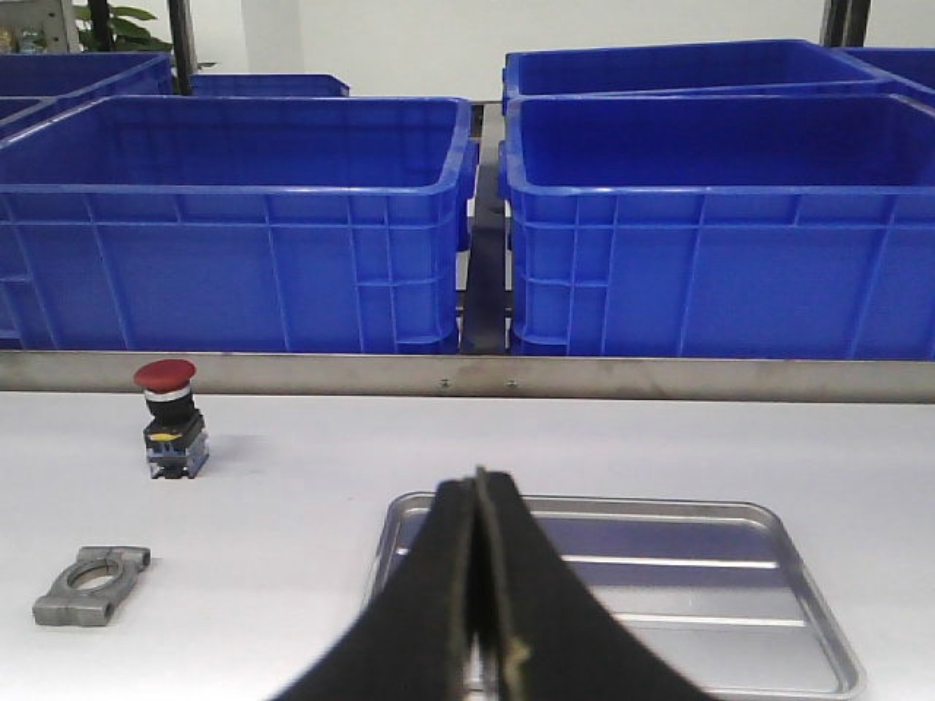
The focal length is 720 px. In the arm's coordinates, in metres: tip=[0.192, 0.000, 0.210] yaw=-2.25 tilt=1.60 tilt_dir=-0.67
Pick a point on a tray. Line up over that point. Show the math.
Tray: at (709, 583)
Where the gripper would land: below the picture
Error right in the picture: about 0.126 m
Error up in the picture: about 0.229 m
Picture right, in the arm's axes = (cos(yaw), sin(yaw)) = (cos(-2.25), sin(-2.25)) = (-0.628, -0.778)
Picture up, in the arm's axes = (-sin(yaw), cos(yaw)) = (0.778, -0.628)
Move = error right * picture right + error up * picture up = 0.126 * (-0.628, -0.778) + 0.229 * (0.778, -0.628) = (0.099, -0.242) m
Goal = tip + move = (0.192, 0.000) + (0.099, -0.242) = (0.291, -0.242) m
Distance to move = sqrt(0.099^2 + (-0.242)^2) = 0.261 m
Lined up to begin with (within 0.02 m)? 0.261 >= 0.02, so no
